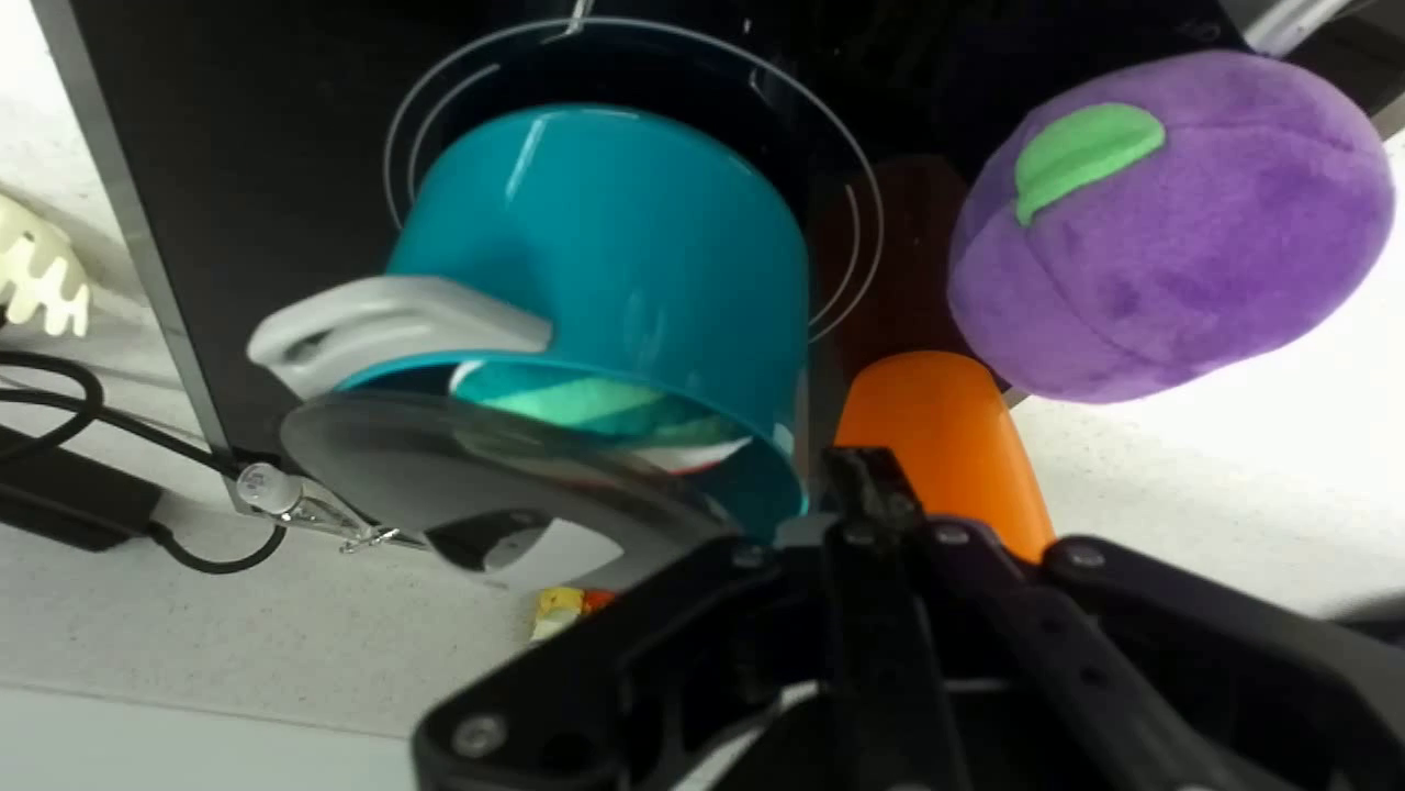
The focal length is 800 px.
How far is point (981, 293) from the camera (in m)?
0.172
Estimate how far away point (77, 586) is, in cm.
45.6
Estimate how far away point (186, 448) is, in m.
0.376
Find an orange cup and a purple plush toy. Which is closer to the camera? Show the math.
Orange cup: pixel (934, 450), depth ≈ 23.5 cm
Purple plush toy: pixel (1176, 232), depth ≈ 13.8 cm
Depths: 13.8 < 23.5
Answer: purple plush toy
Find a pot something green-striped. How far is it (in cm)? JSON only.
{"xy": [599, 408], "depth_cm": 15.3}
